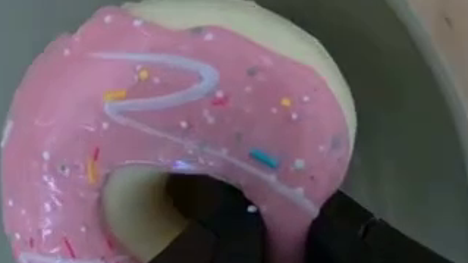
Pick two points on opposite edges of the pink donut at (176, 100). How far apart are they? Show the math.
Actual size ~ 6.2 cm
Edge pixels: (4, 132), (343, 175)
Apparent size = sqrt((343 - 4)**2 + (175 - 132)**2) = 342 px
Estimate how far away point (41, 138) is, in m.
0.08
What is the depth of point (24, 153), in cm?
8.4
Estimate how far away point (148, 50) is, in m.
0.08
